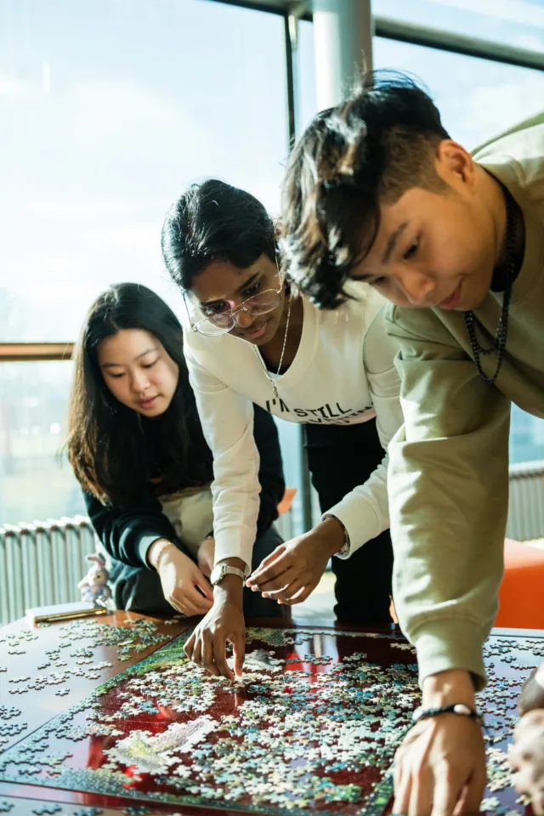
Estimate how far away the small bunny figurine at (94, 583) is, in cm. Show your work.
Opposite edges: (96, 552), (104, 607)
Real span ≈ 18.5 cm
Span in pixels = sqrt((104 - 96)^2 + (607 - 552)^2) = 56 px
Focal length ≈ 820 px
Depth = focal length * real span / span in pixels = 820 * 18.5 / 56 = 270.9 cm
